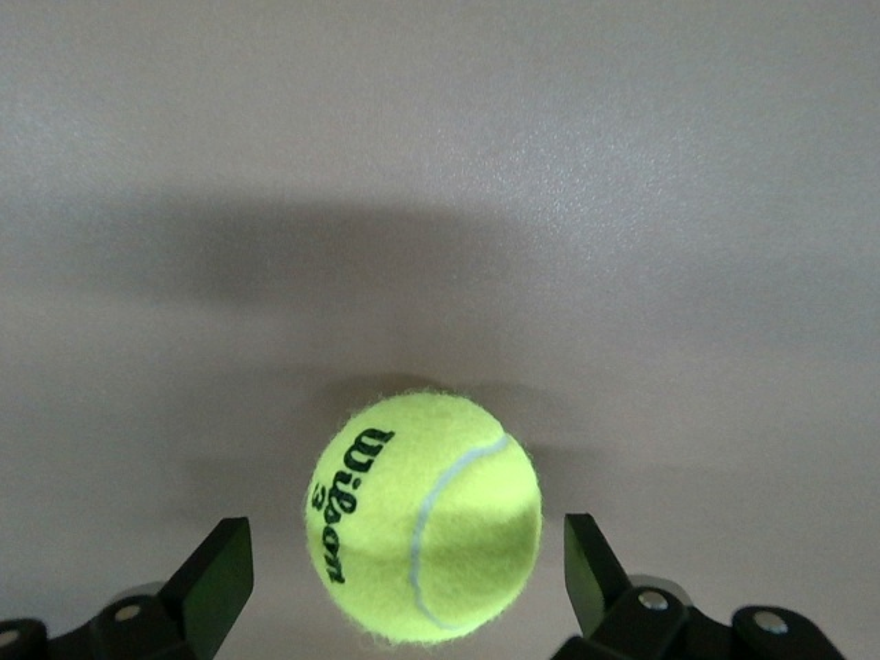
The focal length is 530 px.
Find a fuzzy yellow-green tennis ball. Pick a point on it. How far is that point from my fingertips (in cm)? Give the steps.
Where the fingertips would meet: pixel (408, 525), depth ≈ 16.4 cm
Fuzzy yellow-green tennis ball: pixel (422, 505), depth ≈ 12.8 cm
Ahead = object depth - fingertip depth = 12.8 - 16.4 = -3.6 cm
Right of the fingertips ≈ 0.6 cm
Down from the fingertips ≈ -1.8 cm
Distance = √(ahead² + right² + down²) = √((-3.6)² + 0.6² + (-1.8)²) = 4.1 cm
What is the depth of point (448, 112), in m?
0.159
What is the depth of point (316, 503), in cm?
13.9
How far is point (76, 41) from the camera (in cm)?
15.6
